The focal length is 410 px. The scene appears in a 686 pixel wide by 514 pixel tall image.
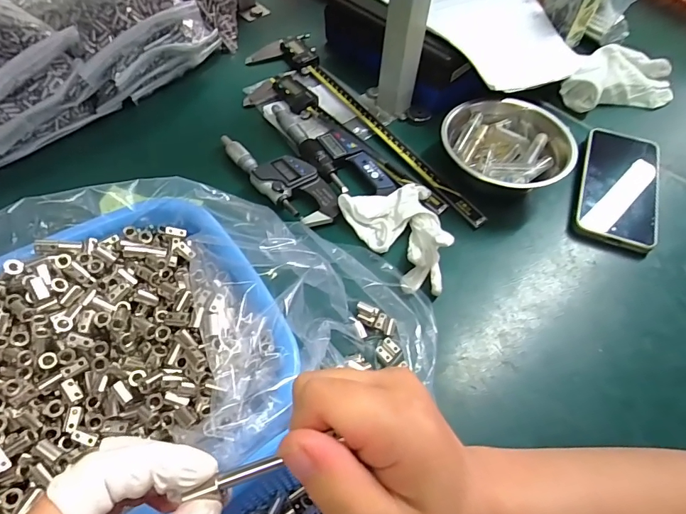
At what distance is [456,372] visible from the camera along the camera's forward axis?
0.323 m

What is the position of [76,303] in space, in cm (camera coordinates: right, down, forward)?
(-17.7, 3.1, 27.3)

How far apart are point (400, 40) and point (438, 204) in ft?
0.564

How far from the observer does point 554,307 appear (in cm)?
36.2

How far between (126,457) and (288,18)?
0.658 metres

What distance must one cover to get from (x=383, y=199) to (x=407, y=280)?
0.088m

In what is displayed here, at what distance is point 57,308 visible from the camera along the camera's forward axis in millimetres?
270

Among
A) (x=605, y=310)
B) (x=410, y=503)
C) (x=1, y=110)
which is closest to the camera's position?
(x=410, y=503)

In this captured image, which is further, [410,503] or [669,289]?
[669,289]

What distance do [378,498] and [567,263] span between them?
12.69 inches

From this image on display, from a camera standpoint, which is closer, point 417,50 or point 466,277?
point 466,277

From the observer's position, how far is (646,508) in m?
0.199

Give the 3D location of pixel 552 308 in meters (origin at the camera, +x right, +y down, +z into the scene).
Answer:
(0.183, 0.045, 0.361)

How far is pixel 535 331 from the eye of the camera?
0.346 metres

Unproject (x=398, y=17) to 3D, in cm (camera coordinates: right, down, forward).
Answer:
(5.5, -23.6, 40.5)

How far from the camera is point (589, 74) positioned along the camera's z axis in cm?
49.7

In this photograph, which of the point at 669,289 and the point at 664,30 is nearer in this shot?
the point at 669,289

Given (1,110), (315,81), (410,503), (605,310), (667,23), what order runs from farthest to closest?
(667,23) > (315,81) > (1,110) > (605,310) > (410,503)

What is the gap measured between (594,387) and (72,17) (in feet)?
2.034

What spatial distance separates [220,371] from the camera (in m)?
0.244

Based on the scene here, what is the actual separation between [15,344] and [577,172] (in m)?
0.518

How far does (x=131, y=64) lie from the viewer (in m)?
0.456

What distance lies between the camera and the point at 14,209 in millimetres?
276
